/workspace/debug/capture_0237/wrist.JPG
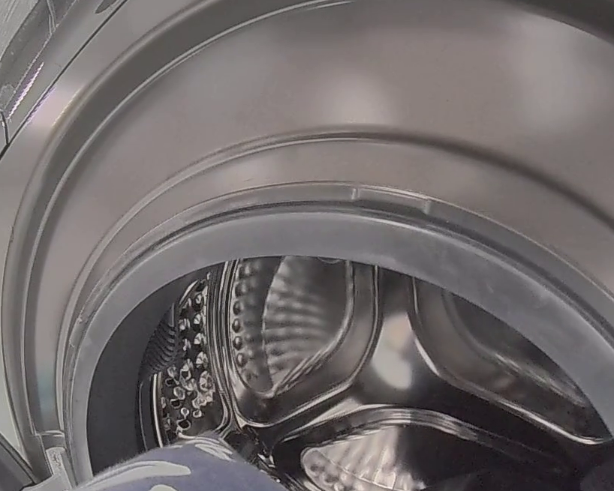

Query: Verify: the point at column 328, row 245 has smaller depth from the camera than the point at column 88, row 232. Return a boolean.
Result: true
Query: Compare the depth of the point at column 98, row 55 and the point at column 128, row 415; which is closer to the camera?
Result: the point at column 98, row 55
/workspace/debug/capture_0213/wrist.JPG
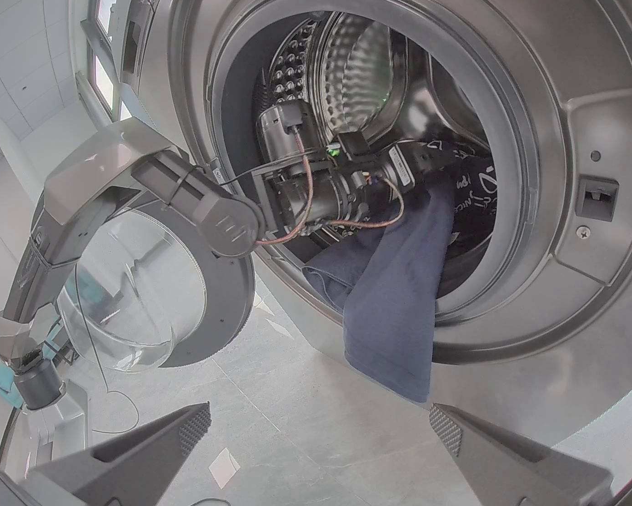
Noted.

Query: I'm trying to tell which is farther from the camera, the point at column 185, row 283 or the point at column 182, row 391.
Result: the point at column 182, row 391
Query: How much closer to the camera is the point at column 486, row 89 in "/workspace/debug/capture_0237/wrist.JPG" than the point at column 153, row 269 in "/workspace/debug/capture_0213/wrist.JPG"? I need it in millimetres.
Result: 220mm
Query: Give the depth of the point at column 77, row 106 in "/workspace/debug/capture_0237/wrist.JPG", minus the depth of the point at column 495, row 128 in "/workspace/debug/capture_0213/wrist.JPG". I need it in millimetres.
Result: 66mm
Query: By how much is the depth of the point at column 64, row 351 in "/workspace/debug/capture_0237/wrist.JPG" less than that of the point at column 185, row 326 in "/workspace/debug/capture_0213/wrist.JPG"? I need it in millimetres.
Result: 185mm
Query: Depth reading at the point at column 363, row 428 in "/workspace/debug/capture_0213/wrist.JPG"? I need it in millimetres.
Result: 414mm
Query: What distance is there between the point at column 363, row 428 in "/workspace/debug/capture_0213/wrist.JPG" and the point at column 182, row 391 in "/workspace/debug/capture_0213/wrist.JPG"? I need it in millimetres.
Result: 704mm
